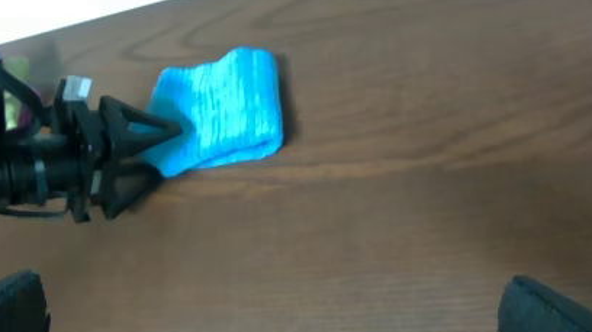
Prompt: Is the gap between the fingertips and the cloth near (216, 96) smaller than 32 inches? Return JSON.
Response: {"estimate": true}

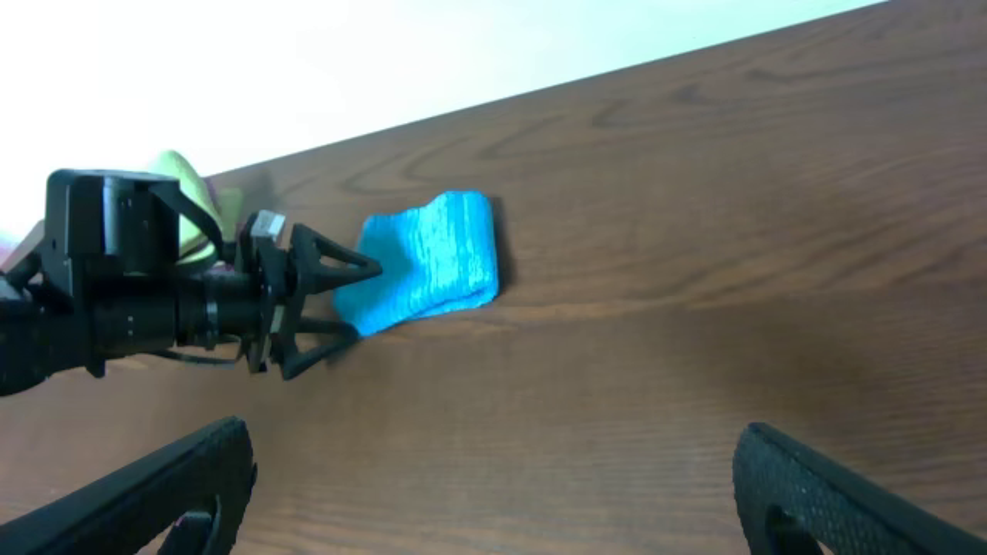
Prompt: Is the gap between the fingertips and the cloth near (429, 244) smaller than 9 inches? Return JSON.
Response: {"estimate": false}

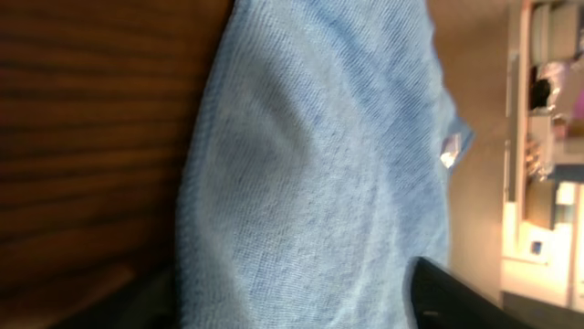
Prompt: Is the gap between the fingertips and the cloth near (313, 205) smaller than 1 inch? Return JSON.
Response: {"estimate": false}

